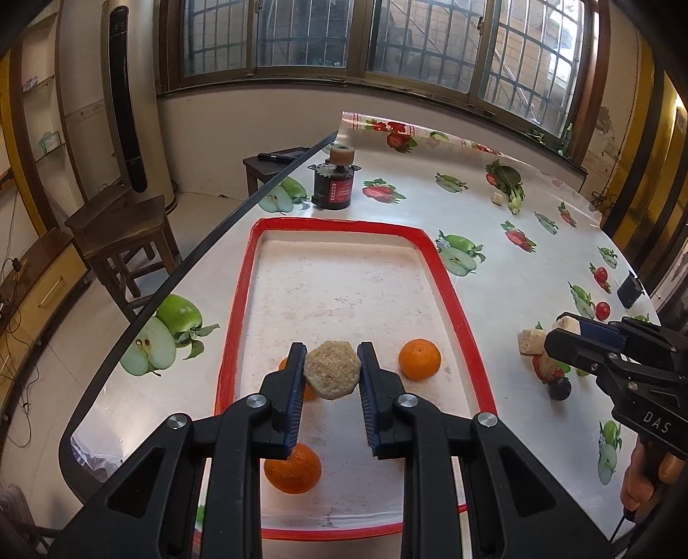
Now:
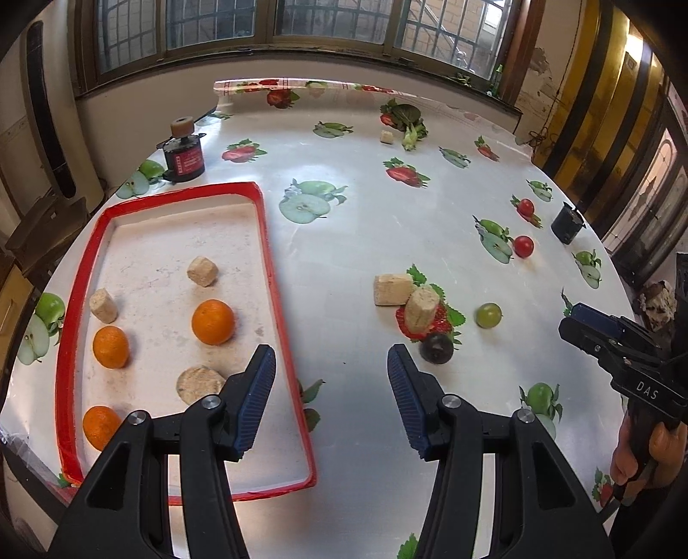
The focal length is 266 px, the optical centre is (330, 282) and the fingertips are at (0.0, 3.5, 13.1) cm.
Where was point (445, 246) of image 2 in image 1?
[553, 306]
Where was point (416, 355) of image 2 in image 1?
[546, 394]
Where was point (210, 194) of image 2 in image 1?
[379, 232]
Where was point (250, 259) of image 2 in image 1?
[427, 303]
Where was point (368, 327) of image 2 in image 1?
[516, 370]
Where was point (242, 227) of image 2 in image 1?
[412, 270]
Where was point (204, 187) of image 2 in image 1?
[374, 223]
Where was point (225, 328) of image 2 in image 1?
[437, 366]
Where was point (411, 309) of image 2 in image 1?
[548, 358]
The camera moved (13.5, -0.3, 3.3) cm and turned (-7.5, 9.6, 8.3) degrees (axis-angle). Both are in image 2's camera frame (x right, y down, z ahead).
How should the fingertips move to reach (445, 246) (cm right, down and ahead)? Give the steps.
Same point in image 1: (553, 306)
Lens distortion: too large to triangulate
Depth ≈ 30.0 cm
Right of the camera ≈ 14.0 cm
Down from the camera ≈ -4.4 cm
From the fingertips = (right, down, depth) - fingertips = (14.0, -4.4, 30.0) - (0.0, 3.5, 13.1) = (14.0, -7.9, 16.9) cm
Is that point where the fingertips would close? no
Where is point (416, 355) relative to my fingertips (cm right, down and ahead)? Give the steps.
Same point in image 1: (546, 394)
Lens distortion: too large to triangulate
Depth ≈ 21.3 cm
Right of the camera ≈ 7.4 cm
Down from the camera ≈ 6.3 cm
From the fingertips = (right, down, depth) - fingertips = (7.4, 6.3, 21.3) - (0.0, 3.5, 13.1) = (7.4, 2.8, 8.2) cm
Is that point where the fingertips would close? no
